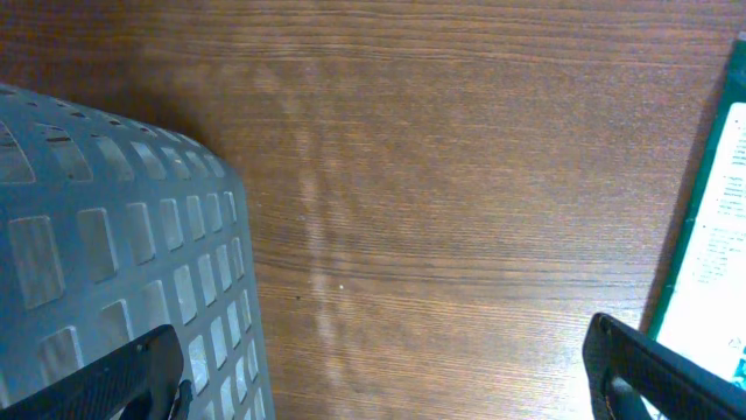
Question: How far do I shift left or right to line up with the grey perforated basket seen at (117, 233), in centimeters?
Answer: Roughly 10.0 cm left.

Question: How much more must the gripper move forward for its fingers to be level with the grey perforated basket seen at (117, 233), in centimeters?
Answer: It's 5.8 cm.

